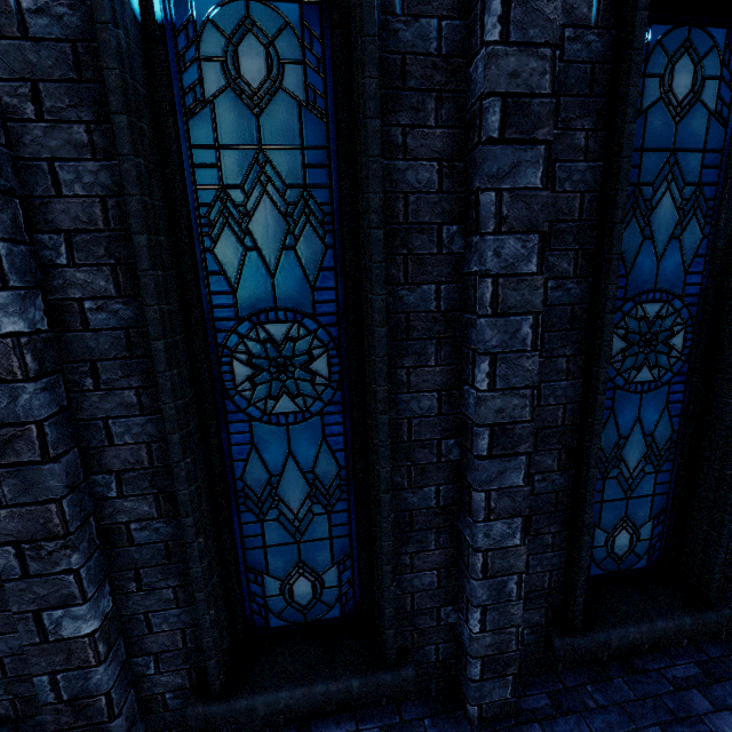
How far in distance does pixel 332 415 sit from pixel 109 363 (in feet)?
4.91

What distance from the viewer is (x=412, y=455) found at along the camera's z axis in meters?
2.72

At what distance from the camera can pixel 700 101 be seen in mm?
2703

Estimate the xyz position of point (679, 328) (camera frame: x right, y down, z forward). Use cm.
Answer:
(265, -31, 309)

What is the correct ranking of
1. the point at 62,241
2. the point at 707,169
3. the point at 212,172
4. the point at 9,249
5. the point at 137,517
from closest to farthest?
the point at 9,249
the point at 62,241
the point at 212,172
the point at 137,517
the point at 707,169

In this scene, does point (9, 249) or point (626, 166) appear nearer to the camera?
point (9, 249)

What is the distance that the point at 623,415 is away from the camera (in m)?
3.20

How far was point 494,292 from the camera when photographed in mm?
2256

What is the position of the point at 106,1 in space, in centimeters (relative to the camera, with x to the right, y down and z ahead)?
(-128, -180, 181)

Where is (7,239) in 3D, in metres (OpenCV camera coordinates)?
(-1.86, -0.65, 1.90)

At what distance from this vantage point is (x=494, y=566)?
2.71 m

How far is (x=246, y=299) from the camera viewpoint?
254 cm

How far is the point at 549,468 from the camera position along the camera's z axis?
292 centimetres

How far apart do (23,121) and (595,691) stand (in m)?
5.84

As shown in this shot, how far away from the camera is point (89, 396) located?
2.30m

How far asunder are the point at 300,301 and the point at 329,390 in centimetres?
69

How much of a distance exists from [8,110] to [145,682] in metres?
3.88

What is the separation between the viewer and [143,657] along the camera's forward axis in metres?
2.75

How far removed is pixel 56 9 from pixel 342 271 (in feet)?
6.46

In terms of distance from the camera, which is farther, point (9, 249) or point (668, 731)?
point (668, 731)

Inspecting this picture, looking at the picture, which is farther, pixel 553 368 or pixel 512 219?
pixel 553 368

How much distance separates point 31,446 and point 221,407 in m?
1.04

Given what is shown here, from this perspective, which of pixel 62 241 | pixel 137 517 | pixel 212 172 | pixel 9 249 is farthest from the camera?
pixel 137 517
